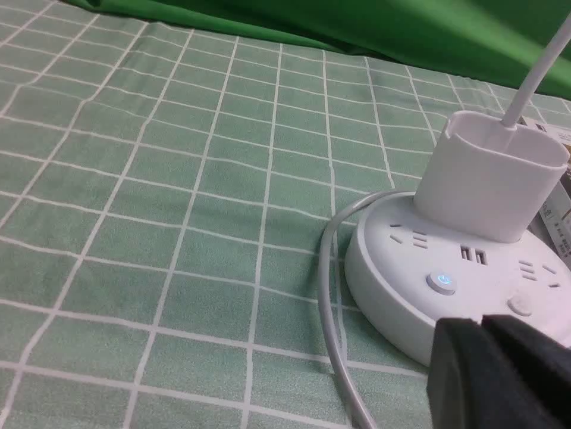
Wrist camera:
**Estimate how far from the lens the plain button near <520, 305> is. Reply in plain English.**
Roughly 28.6 cm from the viewpoint.

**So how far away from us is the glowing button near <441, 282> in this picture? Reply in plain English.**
The camera is 28.6 cm from the glowing button near <441, 282>.

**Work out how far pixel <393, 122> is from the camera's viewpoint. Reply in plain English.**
Close to 50.8 cm.

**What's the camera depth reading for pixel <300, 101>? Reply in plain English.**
About 50.4 cm.

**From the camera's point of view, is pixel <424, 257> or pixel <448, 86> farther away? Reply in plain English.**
Pixel <448, 86> is more distant.

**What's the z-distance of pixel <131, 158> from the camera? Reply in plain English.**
Somewhere near 37.8 cm.

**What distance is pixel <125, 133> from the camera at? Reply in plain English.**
Roughly 40.3 cm.

